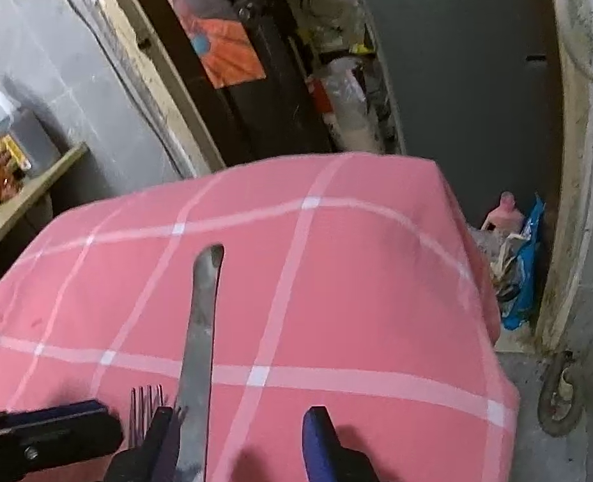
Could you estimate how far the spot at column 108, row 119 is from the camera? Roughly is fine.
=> approx. 70 centimetres
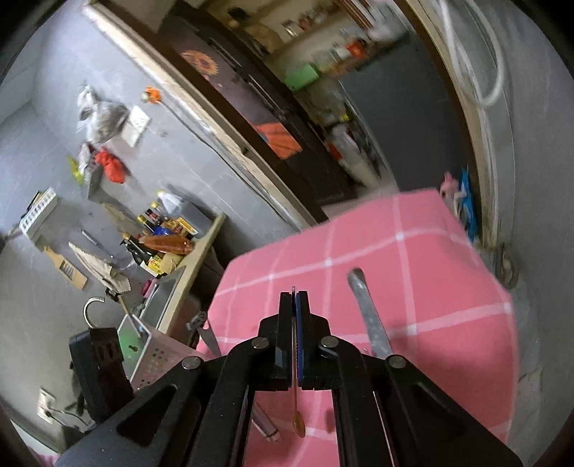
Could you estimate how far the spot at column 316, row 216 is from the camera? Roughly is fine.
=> approx. 88 centimetres
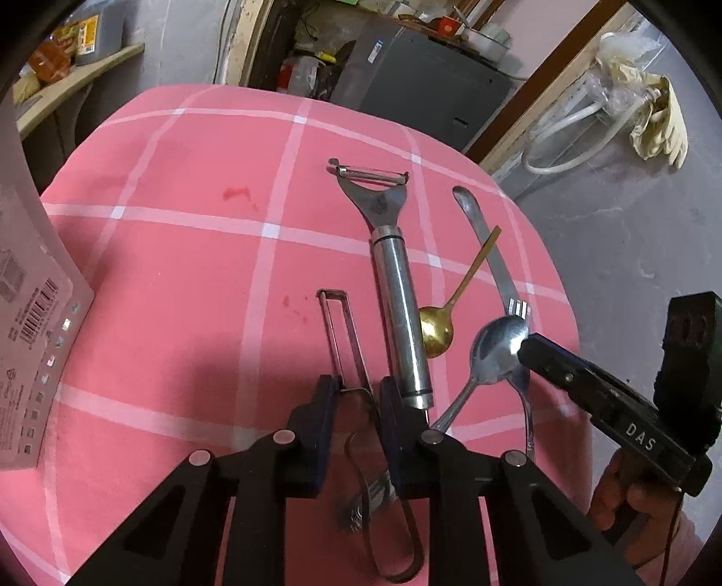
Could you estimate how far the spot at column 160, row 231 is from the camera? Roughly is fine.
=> approx. 12 centimetres
